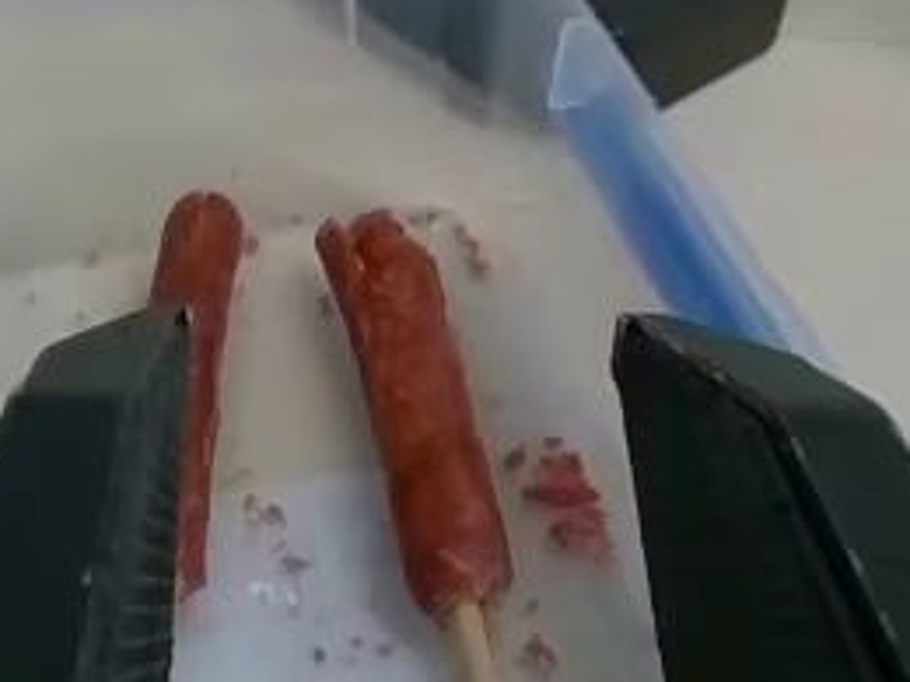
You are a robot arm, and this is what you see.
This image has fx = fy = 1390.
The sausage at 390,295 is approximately 18 mm in width.
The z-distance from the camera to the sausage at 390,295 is 263 mm.
